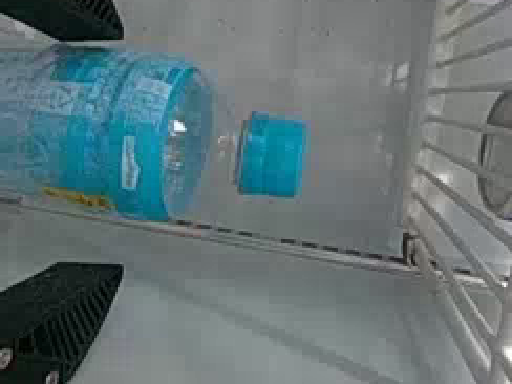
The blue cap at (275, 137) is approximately 2.2 centimeters in width.
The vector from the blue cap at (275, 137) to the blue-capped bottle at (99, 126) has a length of 5.9 centimeters.
